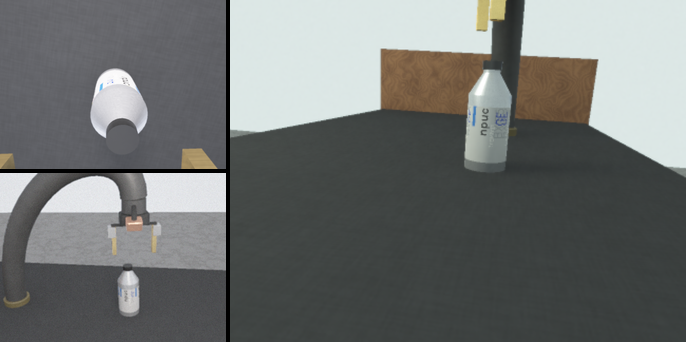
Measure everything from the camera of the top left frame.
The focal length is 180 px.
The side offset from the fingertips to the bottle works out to 1.6 cm to the right.
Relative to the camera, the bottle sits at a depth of 18.4 cm.
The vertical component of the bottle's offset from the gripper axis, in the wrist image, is 0.3 cm up.
